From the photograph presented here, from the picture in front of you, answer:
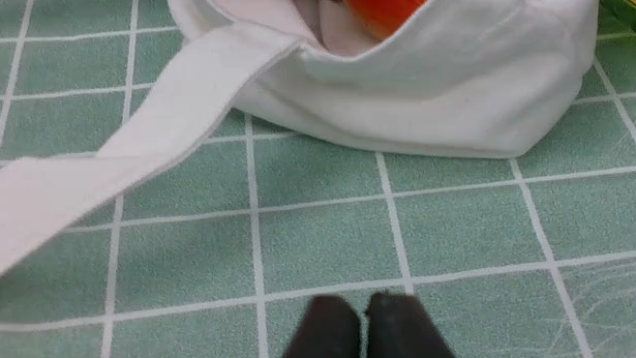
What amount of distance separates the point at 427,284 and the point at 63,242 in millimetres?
123

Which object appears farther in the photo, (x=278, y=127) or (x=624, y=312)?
(x=278, y=127)

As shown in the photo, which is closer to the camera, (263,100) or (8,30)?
(263,100)

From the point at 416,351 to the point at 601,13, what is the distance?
329mm

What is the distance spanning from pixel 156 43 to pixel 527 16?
0.18 m

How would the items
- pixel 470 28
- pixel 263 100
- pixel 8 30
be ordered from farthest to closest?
pixel 8 30 > pixel 263 100 > pixel 470 28

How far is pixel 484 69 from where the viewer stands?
0.973 feet

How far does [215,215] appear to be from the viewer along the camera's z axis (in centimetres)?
32.4

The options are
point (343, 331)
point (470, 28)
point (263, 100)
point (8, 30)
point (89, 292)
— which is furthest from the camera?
point (8, 30)

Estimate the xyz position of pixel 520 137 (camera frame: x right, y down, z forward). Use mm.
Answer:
(70, -15, 322)

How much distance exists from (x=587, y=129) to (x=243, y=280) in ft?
0.47

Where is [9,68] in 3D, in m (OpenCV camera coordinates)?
(-0.128, -0.046, 0.390)

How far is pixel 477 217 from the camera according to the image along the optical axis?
318 millimetres

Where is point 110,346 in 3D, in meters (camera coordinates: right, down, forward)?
(-0.063, 0.050, 0.288)

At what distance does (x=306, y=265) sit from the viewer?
30.6 cm

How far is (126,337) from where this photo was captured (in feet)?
0.95

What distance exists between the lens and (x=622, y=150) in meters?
0.34

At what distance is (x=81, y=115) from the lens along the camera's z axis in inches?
14.46

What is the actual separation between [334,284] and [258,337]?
0.03 metres

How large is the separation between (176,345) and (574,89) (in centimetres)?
15.6

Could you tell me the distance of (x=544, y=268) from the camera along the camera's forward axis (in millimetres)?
301

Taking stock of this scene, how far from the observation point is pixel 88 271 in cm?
30.9
